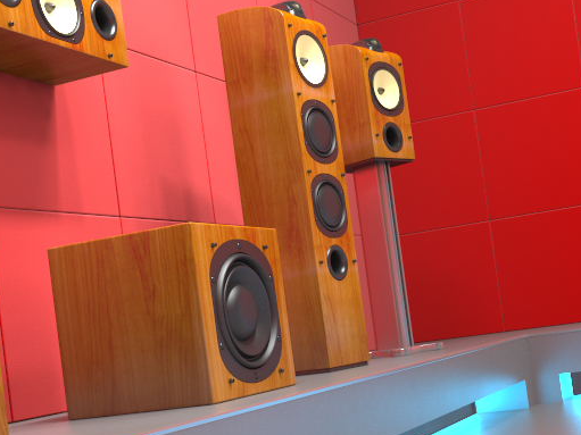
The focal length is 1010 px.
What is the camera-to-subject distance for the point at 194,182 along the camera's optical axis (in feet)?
10.6

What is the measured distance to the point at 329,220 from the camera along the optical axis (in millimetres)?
2807

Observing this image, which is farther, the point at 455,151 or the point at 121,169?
the point at 455,151

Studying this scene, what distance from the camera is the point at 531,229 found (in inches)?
171

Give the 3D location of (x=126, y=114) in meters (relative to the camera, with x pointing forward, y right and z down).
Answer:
(2.97, -0.46, -0.29)

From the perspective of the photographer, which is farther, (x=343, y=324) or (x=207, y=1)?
(x=207, y=1)

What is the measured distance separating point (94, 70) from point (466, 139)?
2.26m

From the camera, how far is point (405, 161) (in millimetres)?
3366

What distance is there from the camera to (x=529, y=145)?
435cm

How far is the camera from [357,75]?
10.8 ft

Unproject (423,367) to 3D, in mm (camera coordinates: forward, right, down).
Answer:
(2529, 337, 381)

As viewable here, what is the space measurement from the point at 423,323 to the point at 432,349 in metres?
1.27

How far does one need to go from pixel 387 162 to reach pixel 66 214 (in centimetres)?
113

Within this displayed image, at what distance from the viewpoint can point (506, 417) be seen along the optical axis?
3224 millimetres

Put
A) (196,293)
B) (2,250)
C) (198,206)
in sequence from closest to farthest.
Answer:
1. (196,293)
2. (2,250)
3. (198,206)

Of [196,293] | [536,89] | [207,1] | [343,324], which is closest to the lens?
[196,293]

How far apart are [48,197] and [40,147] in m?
0.13

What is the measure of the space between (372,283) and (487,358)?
499 millimetres

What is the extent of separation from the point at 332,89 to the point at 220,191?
0.62m

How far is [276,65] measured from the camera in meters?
2.82

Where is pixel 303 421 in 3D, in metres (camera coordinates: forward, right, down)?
(1.90, 0.02, 0.39)

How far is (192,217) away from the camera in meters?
3.19

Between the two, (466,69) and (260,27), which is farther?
(466,69)
